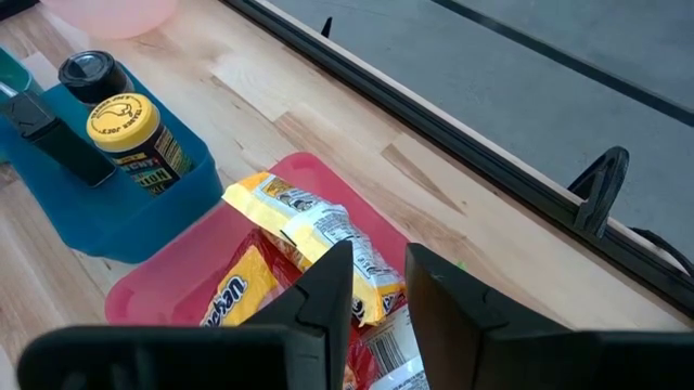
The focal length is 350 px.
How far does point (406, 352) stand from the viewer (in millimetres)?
194

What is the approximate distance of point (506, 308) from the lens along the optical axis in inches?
2.55

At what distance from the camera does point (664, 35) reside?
1.721 meters

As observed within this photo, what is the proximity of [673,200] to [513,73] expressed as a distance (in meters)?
0.804

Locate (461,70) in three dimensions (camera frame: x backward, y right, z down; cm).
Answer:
(-163.8, 52.8, -59.2)

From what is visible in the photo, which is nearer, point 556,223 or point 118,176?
point 556,223

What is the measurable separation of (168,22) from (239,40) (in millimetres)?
114

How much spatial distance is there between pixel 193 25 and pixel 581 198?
519 mm

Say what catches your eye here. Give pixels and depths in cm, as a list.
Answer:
- yellow-lidded jar (128, 137): 25.3 cm
- red tray (163, 287): 27.7 cm
- yellow snack packet (315, 234): 19.8 cm

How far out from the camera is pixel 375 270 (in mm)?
193

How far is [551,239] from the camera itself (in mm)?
321

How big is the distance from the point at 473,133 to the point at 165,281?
31.6cm

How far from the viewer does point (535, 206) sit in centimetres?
32.6

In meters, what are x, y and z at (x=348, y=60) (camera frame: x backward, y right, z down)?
(-0.415, 0.001, -0.162)

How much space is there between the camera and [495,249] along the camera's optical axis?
1.044ft

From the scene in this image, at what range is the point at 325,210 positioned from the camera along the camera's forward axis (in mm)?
207

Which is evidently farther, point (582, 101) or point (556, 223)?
point (582, 101)

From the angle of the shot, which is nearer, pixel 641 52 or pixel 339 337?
pixel 339 337
